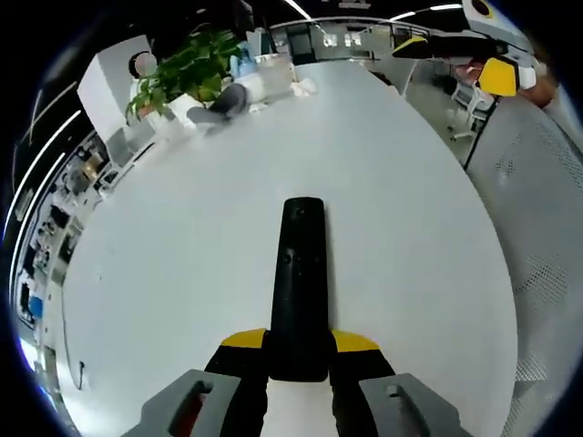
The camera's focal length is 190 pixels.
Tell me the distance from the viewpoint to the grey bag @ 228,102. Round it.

Approximately 40cm.

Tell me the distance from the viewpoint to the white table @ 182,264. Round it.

Approximately 18cm.

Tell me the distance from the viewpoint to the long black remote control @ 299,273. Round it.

Approximately 12cm.

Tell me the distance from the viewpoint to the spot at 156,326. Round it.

Approximately 14cm.

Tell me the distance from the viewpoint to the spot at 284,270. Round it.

Approximately 13cm.

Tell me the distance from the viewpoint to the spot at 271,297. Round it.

Approximately 15cm.

